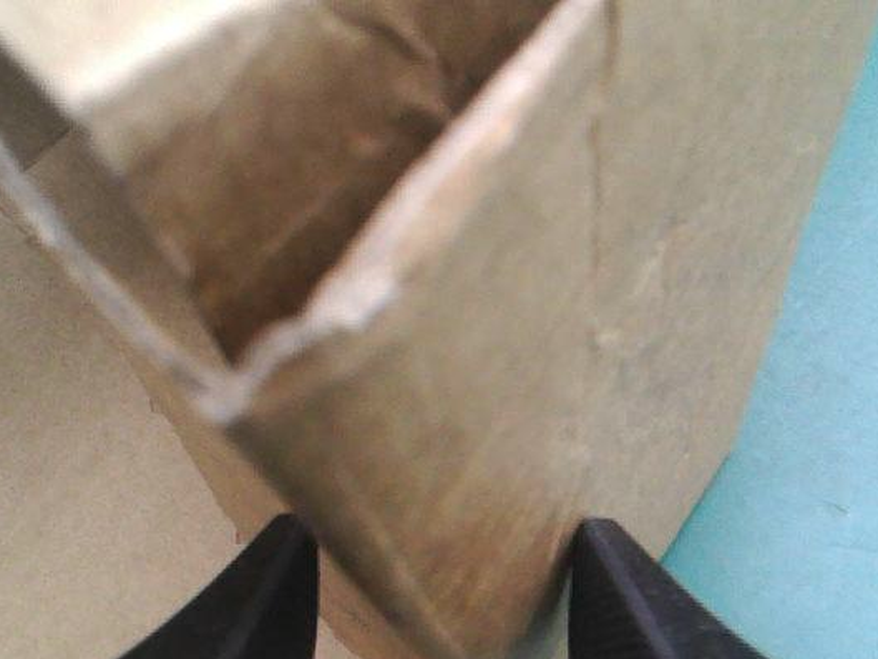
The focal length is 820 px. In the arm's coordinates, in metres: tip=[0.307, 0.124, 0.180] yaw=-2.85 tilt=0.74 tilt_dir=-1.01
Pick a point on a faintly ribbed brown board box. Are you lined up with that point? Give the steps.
Faintly ribbed brown board box: pixel (543, 364)
Going straight down, the gripper lands at: (445, 575)
Offset right in the picture ≈ 0.020 m
Offset up in the picture ≈ 0.018 m
Picture right, in the arm's axes = (cos(yaw), sin(yaw)) = (cos(-2.85), sin(-2.85)) = (-0.958, -0.287)
Picture up, in the arm's axes = (-sin(yaw), cos(yaw)) = (0.287, -0.958)
Move = offset right · picture right + offset up · picture up = 0.020 · (-0.958, -0.287) + 0.018 · (0.287, -0.958) = (-0.014, -0.023) m
Goal = tip + move = (0.307, 0.124) + (-0.014, -0.023) = (0.293, 0.101) m
Length of the move = √((-0.014)² + (-0.023)²) = 0.027 m
Lined up (within 0.02 m)? 0.027 ≥ 0.02, so no
